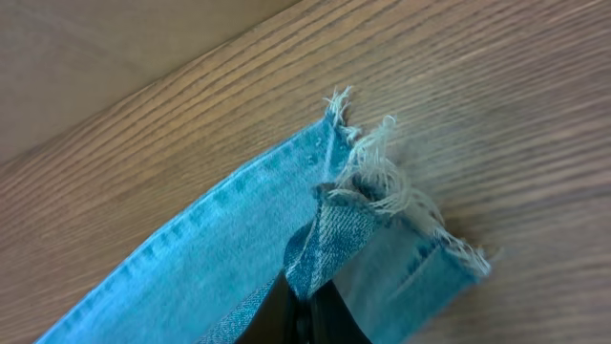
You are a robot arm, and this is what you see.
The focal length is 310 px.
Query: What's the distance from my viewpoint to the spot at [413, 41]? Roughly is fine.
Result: It's about 18 centimetres away.
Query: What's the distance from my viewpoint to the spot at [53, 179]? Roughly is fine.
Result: It's about 27 centimetres away.
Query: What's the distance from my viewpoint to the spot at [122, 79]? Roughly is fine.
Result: It's about 23 centimetres away.
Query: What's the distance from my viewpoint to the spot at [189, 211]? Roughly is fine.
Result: It's about 21 centimetres away.
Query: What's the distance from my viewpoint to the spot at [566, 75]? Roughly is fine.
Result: It's about 15 centimetres away.
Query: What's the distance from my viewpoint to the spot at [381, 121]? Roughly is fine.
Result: It's about 18 centimetres away.
